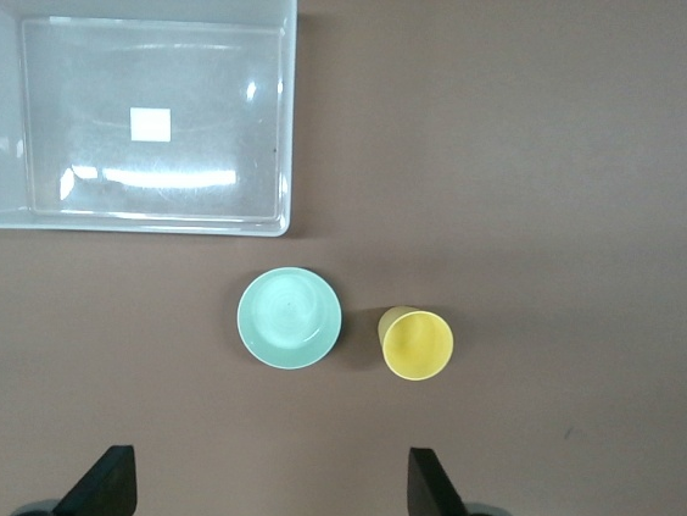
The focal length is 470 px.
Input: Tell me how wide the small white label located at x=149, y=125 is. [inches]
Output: About 1.8 in.
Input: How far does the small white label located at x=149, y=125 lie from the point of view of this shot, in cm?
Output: About 54.3 cm.
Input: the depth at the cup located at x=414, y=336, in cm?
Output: About 58.0 cm.
